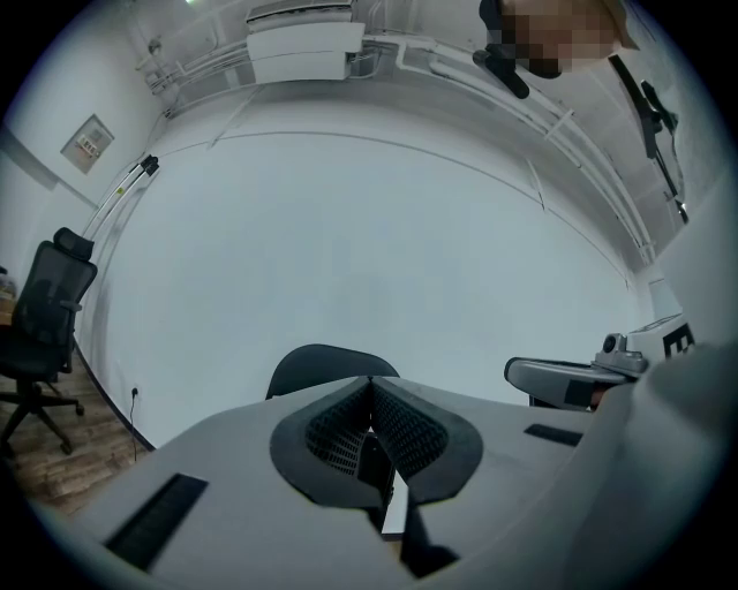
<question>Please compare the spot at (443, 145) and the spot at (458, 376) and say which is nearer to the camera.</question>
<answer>the spot at (458, 376)</answer>
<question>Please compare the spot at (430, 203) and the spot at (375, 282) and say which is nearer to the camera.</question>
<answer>the spot at (375, 282)</answer>
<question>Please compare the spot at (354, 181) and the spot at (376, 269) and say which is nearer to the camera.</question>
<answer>the spot at (376, 269)</answer>
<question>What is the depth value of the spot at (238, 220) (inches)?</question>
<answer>27.5 inches</answer>
